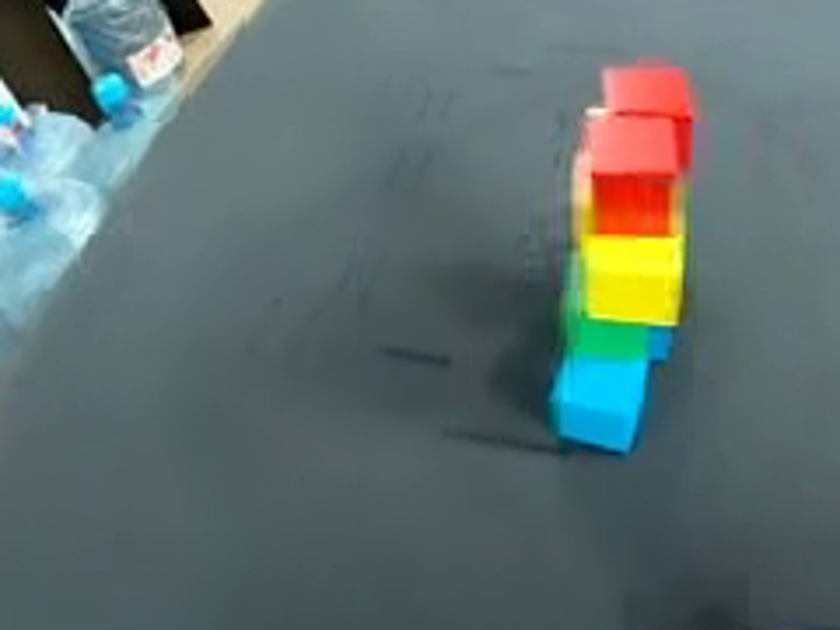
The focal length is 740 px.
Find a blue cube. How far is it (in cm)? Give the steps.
Location: (593, 393)
Endpoints: (551, 404), (642, 404)
Apparent size = 642 − 551 = 91 px
Physical size ≈ 3.6 cm
Distance from the camera = focal length × physical size ÷ apparent size = 740 × 3.6 ÷ 91 = 29.3 cm
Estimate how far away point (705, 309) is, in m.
0.32
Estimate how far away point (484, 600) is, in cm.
28.1
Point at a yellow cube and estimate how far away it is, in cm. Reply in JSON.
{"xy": [631, 278], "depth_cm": 23.8}
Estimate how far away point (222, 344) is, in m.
0.38
